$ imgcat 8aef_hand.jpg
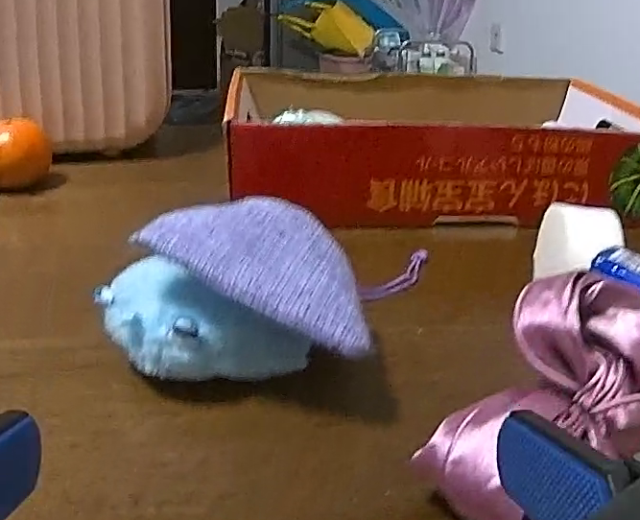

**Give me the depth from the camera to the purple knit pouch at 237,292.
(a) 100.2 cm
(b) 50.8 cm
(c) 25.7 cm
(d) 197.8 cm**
(c)

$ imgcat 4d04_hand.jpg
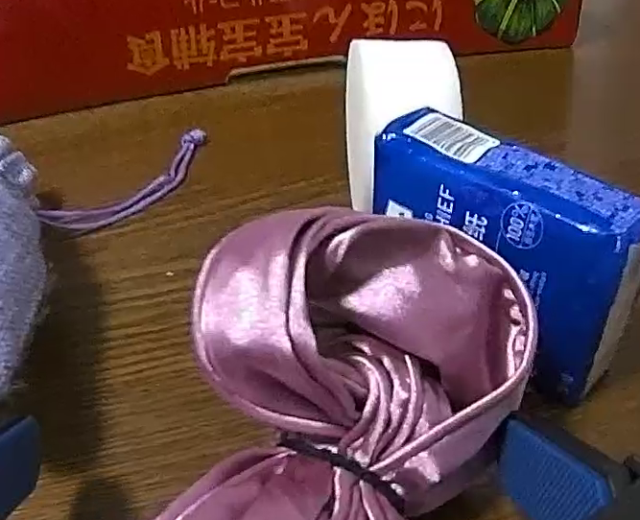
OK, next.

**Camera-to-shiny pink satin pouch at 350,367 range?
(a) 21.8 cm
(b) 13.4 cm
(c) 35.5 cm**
(b)

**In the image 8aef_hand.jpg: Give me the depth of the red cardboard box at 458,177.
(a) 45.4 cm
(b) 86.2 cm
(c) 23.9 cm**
(a)

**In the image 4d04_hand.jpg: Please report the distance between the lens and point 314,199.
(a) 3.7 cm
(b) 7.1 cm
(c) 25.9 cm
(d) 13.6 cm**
(c)

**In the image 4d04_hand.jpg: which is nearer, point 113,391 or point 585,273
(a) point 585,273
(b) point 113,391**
(a)

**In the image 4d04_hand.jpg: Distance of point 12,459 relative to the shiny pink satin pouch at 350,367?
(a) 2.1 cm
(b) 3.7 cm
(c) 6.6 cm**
(c)

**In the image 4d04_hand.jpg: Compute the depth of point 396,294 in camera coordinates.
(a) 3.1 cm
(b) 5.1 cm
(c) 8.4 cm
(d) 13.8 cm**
(d)

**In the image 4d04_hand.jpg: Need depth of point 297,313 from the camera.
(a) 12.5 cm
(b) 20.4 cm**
(a)

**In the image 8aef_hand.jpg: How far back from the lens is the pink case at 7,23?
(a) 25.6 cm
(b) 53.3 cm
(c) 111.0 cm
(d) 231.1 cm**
(b)

